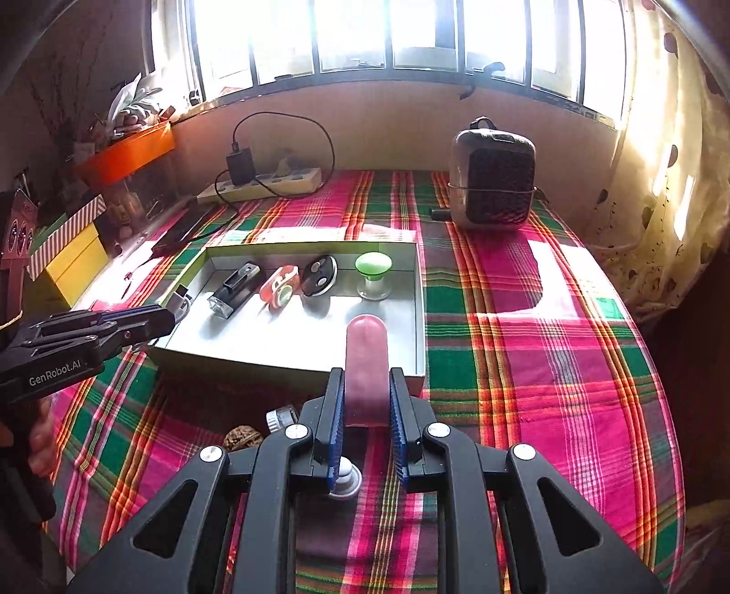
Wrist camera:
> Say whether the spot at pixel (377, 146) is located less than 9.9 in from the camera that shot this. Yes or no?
no
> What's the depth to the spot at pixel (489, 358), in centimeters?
21
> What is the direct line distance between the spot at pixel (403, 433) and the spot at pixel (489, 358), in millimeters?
160
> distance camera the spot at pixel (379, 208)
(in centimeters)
40
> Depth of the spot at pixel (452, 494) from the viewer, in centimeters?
5
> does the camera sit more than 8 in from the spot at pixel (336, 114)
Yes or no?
yes
